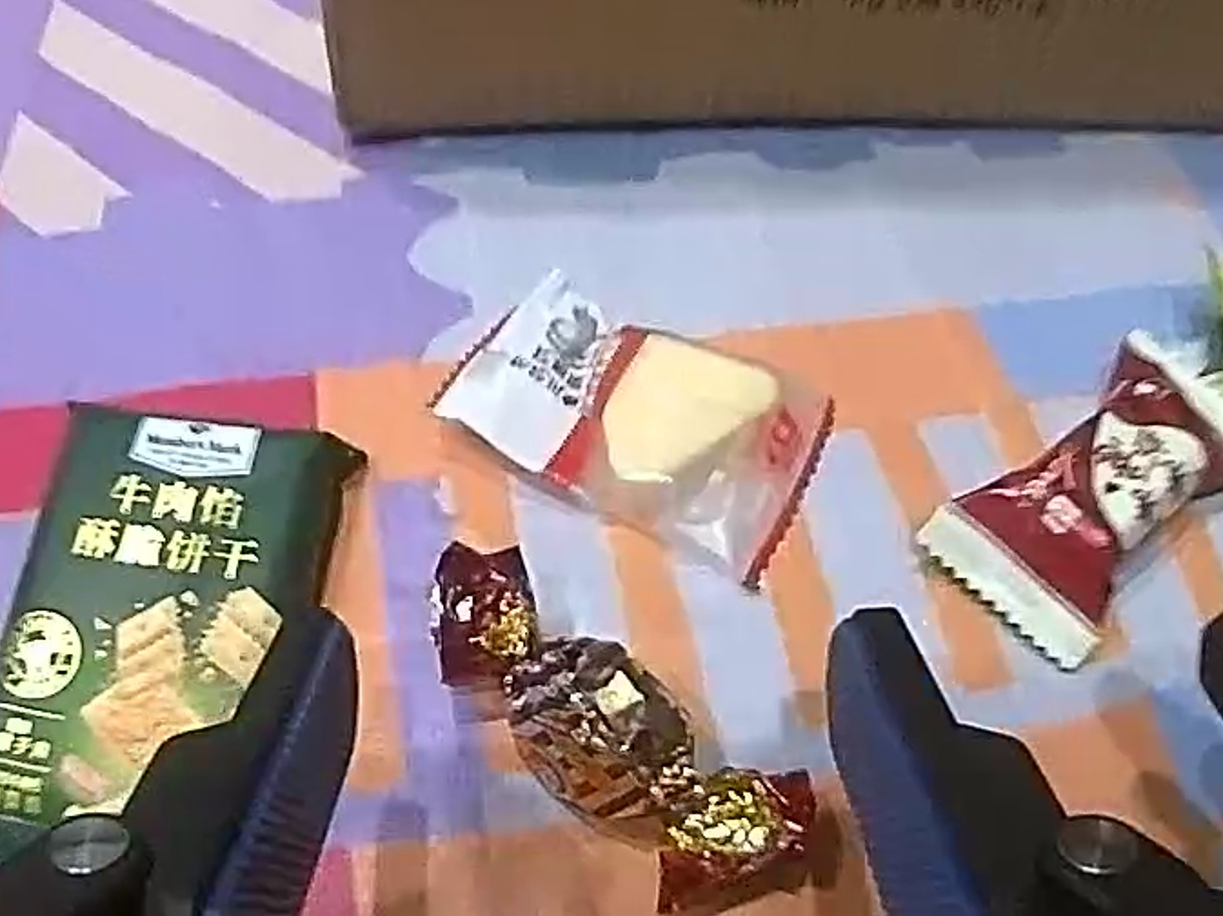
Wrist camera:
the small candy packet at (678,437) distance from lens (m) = 0.181
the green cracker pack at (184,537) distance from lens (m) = 0.161
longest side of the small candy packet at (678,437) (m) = 0.060
